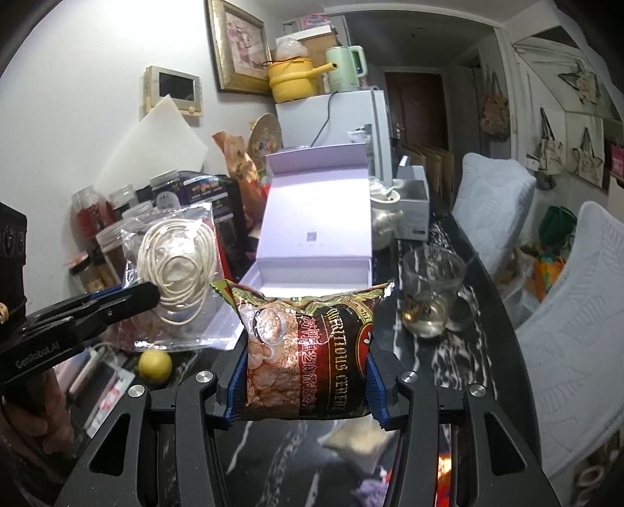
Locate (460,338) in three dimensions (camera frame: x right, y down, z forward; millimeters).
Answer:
(228, 108, 293)

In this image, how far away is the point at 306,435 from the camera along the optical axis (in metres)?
0.223

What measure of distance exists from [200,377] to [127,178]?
555mm

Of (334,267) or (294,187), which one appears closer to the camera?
(334,267)

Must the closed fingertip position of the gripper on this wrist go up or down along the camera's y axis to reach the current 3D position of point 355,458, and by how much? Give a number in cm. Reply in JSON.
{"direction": "down", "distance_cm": 16.6}

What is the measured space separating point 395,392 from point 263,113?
4.152ft

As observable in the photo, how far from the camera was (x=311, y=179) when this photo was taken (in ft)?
1.658

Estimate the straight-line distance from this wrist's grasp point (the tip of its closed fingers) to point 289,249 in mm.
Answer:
336

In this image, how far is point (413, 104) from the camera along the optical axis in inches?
111.55

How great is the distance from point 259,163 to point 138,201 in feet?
1.476

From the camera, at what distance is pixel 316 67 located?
2.834ft

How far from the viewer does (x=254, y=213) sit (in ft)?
1.811

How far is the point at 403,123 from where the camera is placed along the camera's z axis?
3.067m

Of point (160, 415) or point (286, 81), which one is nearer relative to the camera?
point (160, 415)

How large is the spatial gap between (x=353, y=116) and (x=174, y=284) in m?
1.059

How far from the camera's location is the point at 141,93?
1.287ft

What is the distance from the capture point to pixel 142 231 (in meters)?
0.158

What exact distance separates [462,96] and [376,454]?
3.750m

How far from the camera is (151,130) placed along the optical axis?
0.445 metres

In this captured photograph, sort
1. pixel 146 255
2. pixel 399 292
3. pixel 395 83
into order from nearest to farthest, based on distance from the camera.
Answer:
pixel 146 255 < pixel 399 292 < pixel 395 83

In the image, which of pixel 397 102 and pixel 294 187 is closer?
pixel 294 187

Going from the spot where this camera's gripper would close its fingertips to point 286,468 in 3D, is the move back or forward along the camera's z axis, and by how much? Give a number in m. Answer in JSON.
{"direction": "forward", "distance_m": 0.059}

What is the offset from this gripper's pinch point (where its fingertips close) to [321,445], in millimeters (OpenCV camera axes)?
(15, 160, 80)

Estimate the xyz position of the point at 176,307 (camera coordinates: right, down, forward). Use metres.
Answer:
(-0.091, 0.029, 0.149)

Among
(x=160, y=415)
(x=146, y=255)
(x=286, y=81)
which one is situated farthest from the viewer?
(x=286, y=81)

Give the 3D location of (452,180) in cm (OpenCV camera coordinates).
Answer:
(75.6, -44.3, 102.7)

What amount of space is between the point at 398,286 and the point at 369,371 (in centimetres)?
36.9
